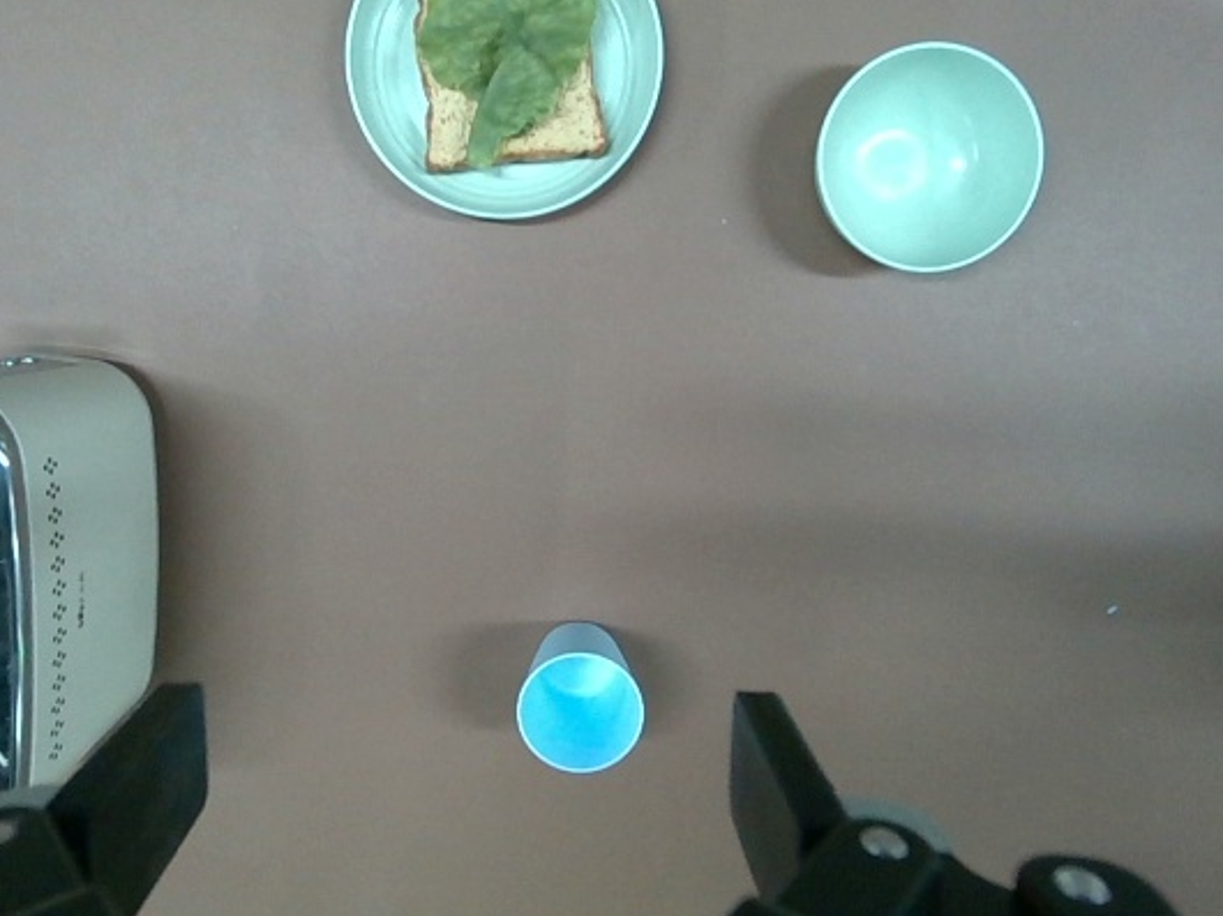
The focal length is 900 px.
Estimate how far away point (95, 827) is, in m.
0.115
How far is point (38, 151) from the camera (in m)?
0.592
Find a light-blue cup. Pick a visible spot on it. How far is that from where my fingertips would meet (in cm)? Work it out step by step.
Where the fingertips would meet: pixel (470, 740), depth: about 16.4 cm
Light-blue cup: pixel (578, 704), depth: about 59.9 cm
Ahead = object depth - fingertip depth = 59.9 - 16.4 = 43.5 cm
Right of the fingertips: about 4.5 cm
Down from the fingertips: about 14.1 cm
Straight-line distance = sqrt(ahead^2 + right^2 + down^2) = sqrt(43.5^2 + 4.5^2 + 14.1^2) = 45.9 cm
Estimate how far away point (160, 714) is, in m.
0.135
